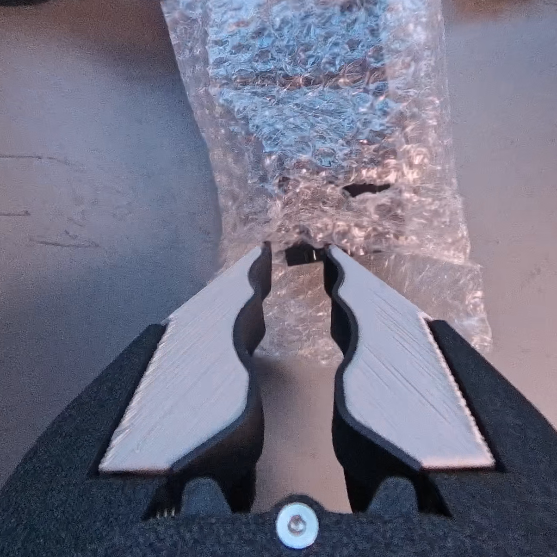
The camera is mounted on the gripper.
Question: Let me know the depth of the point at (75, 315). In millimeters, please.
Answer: Maybe 183mm.

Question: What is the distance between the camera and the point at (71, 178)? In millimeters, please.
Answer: The depth is 214mm.

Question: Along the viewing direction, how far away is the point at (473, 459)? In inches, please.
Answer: Around 2.4in.

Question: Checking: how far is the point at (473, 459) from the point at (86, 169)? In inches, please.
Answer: 9.0in or so.

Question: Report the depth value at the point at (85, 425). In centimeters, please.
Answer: Roughly 7.1cm.

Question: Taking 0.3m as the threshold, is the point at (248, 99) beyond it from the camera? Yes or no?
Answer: No.

